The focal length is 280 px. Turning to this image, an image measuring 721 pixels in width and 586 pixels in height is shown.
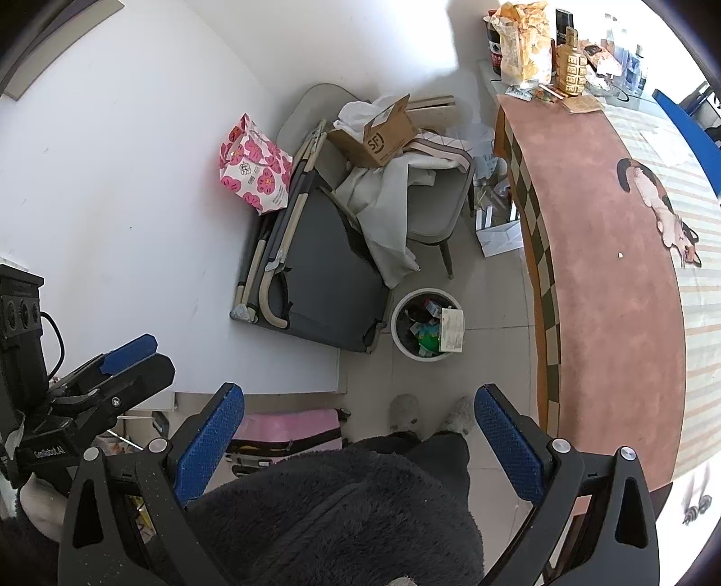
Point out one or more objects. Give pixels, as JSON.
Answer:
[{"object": "long table", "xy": [608, 270]}]

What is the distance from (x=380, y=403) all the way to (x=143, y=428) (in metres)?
1.863

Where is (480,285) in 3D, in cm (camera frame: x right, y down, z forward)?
(51.3, -8.8, 108.7)

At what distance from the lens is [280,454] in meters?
0.747

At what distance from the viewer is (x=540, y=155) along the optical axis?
1.378 feet

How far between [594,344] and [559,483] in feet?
1.385

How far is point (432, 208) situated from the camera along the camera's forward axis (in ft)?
2.606

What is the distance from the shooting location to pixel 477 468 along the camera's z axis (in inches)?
34.46

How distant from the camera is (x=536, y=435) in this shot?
0.071 meters

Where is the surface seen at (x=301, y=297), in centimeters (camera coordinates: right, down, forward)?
(-14.8, -2.3, 73.3)

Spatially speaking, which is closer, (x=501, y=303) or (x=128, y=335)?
(x=128, y=335)

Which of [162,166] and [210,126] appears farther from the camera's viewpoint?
[210,126]

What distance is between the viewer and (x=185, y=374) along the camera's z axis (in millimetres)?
487

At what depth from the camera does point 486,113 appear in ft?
2.509

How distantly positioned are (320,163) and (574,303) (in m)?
0.729

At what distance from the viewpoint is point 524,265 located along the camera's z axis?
1026 millimetres

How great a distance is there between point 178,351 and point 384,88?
97.3 cm

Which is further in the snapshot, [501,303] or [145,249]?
[501,303]
